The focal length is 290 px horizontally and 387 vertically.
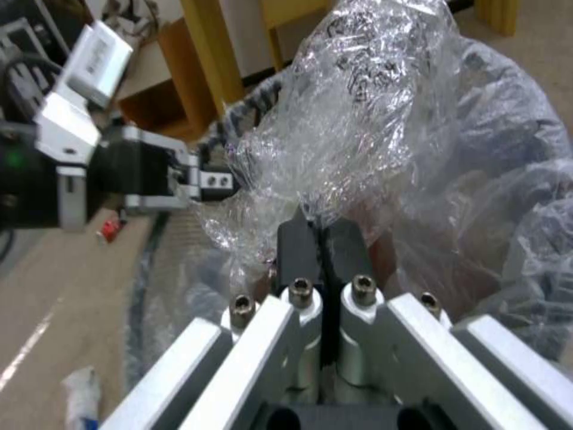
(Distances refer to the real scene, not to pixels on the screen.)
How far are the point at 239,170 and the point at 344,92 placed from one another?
121mm

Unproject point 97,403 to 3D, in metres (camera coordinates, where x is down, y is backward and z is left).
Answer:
(0.347, -0.702, 0.463)

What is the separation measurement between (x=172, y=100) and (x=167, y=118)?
10.2cm

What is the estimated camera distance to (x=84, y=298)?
101.1 centimetres

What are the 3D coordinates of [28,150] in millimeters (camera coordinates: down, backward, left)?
(-28, -171, 154)

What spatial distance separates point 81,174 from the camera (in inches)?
7.04

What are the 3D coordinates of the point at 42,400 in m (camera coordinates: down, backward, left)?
(0.376, -0.774, 0.657)

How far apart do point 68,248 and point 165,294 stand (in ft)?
4.702

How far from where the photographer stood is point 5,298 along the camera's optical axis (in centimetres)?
120.8

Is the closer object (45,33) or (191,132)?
(191,132)

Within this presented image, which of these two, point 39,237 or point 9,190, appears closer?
point 9,190

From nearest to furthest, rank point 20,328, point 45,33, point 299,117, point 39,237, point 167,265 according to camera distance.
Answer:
point 299,117 → point 167,265 → point 20,328 → point 39,237 → point 45,33

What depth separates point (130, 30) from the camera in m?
1.384

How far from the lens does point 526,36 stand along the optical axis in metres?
1.152

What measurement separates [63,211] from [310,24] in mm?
1749

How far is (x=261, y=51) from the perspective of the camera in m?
1.845

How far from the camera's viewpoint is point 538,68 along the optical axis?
98.6 cm

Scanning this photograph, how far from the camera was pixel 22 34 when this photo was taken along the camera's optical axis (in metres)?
2.040

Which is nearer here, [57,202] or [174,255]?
[57,202]

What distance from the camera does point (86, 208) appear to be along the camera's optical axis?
0.625 ft

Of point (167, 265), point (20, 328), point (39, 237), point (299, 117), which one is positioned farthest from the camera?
point (39, 237)

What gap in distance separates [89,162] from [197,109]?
1.554 meters

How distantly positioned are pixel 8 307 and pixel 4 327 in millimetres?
115
